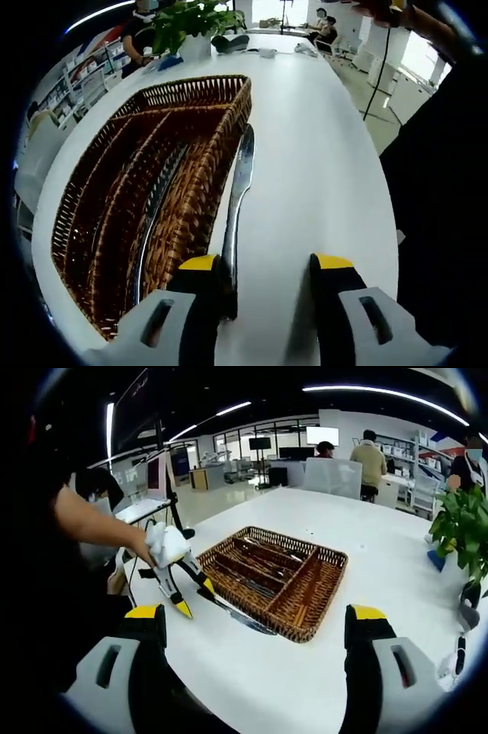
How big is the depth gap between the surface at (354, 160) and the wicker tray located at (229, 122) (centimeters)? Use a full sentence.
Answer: Taking the wicker tray located at (229, 122) as the reference, the surface at (354, 160) is farther away by 3.5 centimeters.
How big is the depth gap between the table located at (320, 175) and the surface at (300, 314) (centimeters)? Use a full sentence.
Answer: Taking the surface at (300, 314) as the reference, the table located at (320, 175) is farther away by 6.9 centimeters.
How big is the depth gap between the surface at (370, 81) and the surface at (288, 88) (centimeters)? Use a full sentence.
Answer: Taking the surface at (288, 88) as the reference, the surface at (370, 81) is farther away by 175.0 centimeters.
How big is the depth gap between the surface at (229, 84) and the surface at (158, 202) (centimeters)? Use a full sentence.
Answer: Taking the surface at (158, 202) as the reference, the surface at (229, 84) is farther away by 7.0 centimeters.
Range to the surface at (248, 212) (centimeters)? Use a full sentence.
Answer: The estimated depth of the surface at (248, 212) from the camera is 14.4 centimeters.
